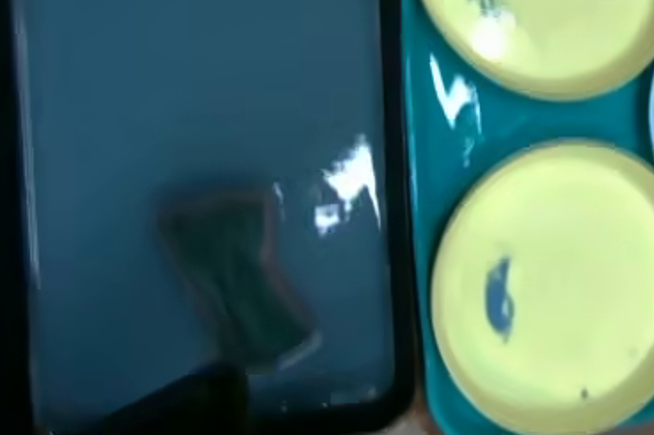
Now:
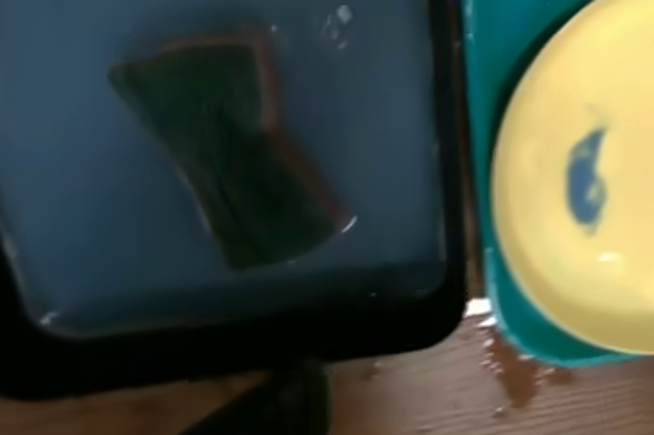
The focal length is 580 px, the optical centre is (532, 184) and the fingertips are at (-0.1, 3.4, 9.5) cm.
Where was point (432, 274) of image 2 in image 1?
[383, 377]
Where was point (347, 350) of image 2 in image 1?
out of view
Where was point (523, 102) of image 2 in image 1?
[451, 239]
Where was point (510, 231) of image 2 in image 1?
[446, 341]
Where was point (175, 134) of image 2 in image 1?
[198, 262]
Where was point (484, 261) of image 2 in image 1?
[425, 365]
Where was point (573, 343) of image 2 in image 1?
[497, 432]
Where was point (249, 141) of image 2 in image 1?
[254, 268]
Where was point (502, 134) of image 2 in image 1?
[436, 264]
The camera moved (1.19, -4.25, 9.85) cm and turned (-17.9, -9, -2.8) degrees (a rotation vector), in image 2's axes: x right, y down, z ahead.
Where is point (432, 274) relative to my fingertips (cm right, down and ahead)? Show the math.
In image 1: (383, 377)
Lens distortion: small
With the camera's turn undone = (383, 377) rotated by (17.9, 9, 2.8) degrees = (478, 182)
Parallax in y = 182 - 274 = -92 px
Pixels from centre = 182 - 184 = -2 px
Depth = (focal length * move down - pixels from centre * move ahead) / parallax = (580 * (-4.25) - (-2) * 9.85) / (-92) = (-2465 - (-19.7)) / (-92) = -2445.3 / (-92) = 26.6 cm
Right of the camera = (x - centre x) * depth / focal length = (432 - 532) * 26.6 / 580 = -4.6 cm
Down from the camera = (y - centre y) * depth / focal length = (274 - 184) * 26.6 / 580 = 4.1 cm
From the fingertips = (right, down, depth) - fingertips = (-4.6, 4.1, 26.6) - (-0.1, 3.4, 9.5) = (-4.5, 0.7, 17.1) cm
Between the fingers? no
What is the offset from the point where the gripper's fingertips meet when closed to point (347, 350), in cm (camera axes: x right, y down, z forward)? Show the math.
In image 1: out of view, so can't triangulate
Depth ~ 25.7 cm
Right of the camera = (x - centre x) * depth / focal length = (347 - 532) * 25.7 / 580 = -8.2 cm
Down from the camera = (y - centre y) * depth / focal length = (350 - 184) * 25.7 / 580 = 7.4 cm
From the fingertips = (right, down, depth) - fingertips = (-8.2, 7.4, 25.7) - (-0.1, 3.4, 9.5) = (-8.1, 4.0, 16.2) cm
Between the fingers? no
